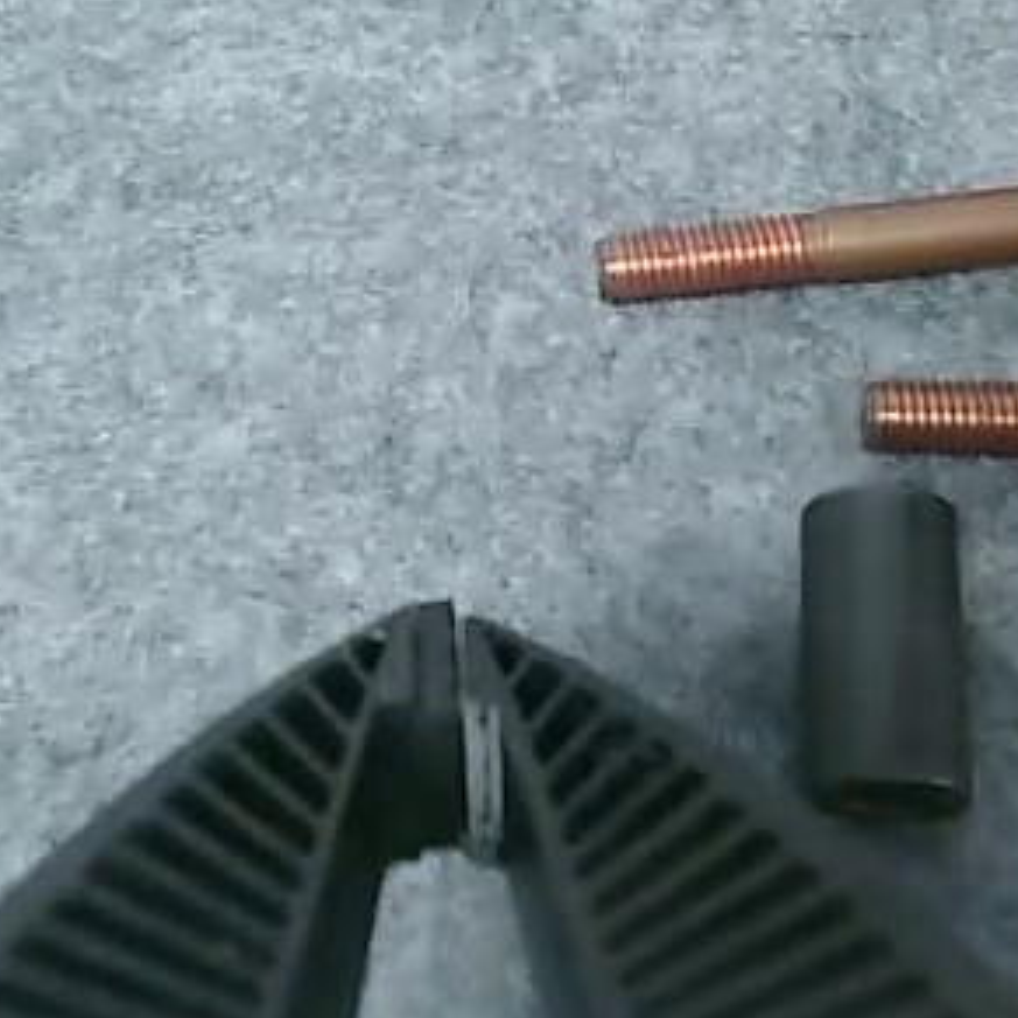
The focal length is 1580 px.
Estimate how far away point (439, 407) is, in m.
0.157
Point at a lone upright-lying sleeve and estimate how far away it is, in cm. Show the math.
Position in the image: (883, 652)
Edge pixels: (883, 484), (883, 816)
Size in pixels = 816 - 484 = 332 px
Actual size ~ 2.9 cm
Depth = focal length * actual size / size in pixels = 1580 * 2.9 / 332 = 13.8 cm
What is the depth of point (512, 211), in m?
0.165
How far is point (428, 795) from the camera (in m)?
0.116
